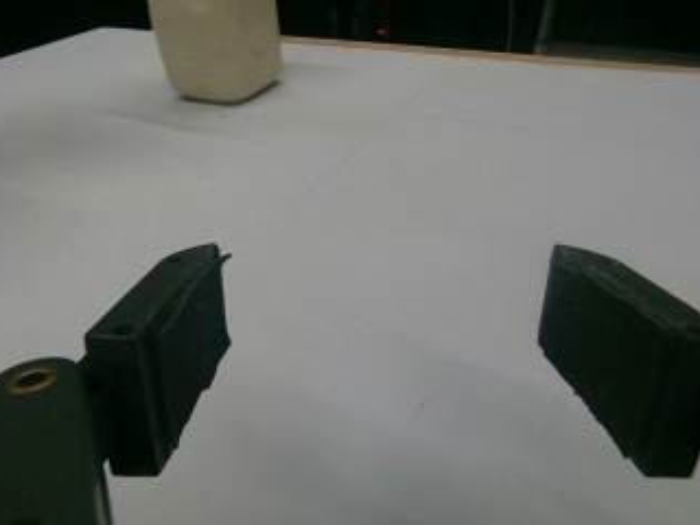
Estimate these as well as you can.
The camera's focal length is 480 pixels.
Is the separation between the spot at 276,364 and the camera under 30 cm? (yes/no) yes
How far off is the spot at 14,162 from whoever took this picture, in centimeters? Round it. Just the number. 32
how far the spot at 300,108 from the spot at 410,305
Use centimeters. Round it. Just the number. 24
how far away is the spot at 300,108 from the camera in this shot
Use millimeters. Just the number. 373
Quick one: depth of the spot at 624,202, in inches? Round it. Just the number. 10
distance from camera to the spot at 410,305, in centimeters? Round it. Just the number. 19
